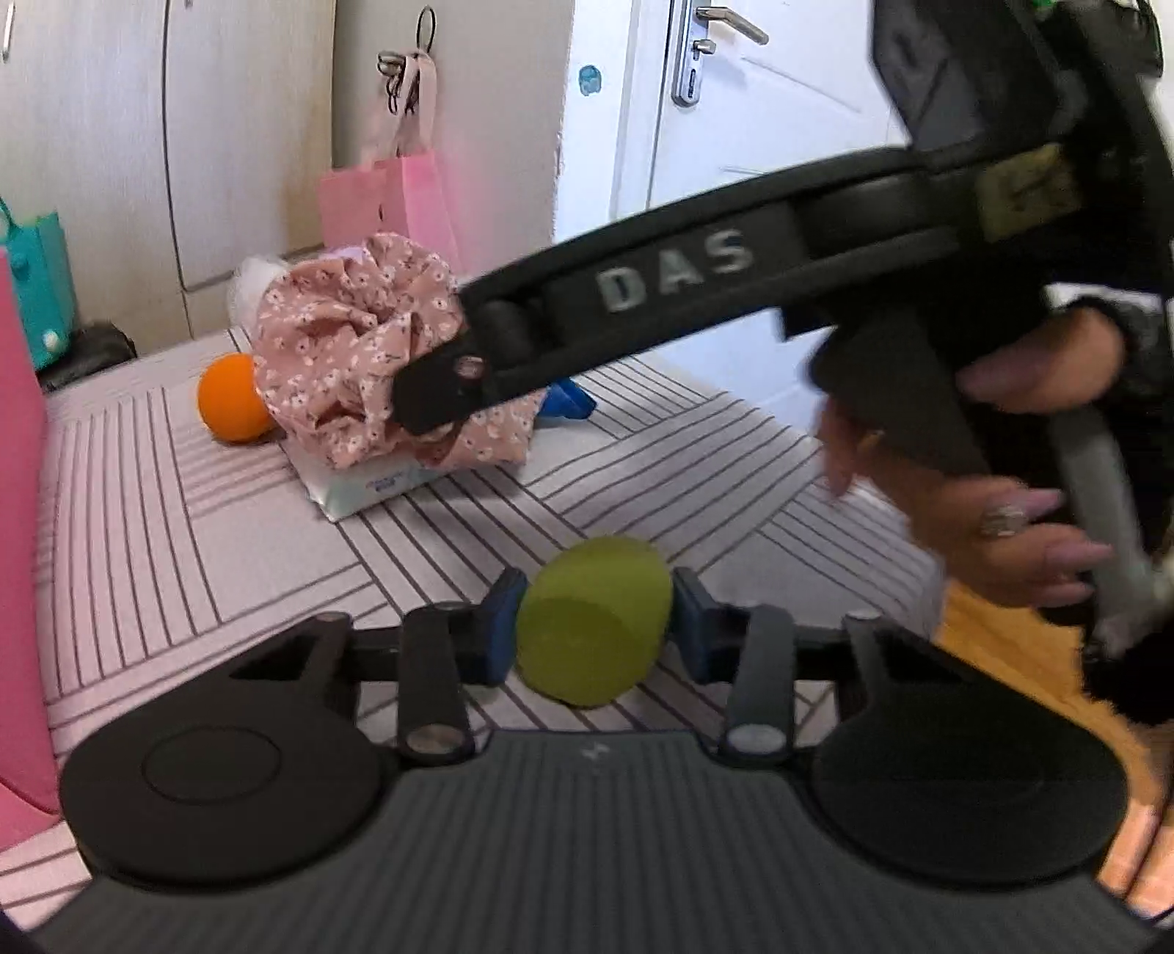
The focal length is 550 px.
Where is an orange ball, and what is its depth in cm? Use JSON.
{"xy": [231, 397], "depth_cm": 19.5}
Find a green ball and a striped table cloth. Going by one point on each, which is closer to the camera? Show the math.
Green ball: pixel (592, 621), depth ≈ 12.8 cm
Striped table cloth: pixel (183, 529), depth ≈ 17.0 cm
Comparison: 12.8 < 17.0
Answer: green ball
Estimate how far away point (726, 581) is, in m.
0.19
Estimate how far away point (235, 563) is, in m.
0.16
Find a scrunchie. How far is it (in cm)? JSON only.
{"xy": [352, 375], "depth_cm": 15.4}
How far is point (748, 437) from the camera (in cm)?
26.7
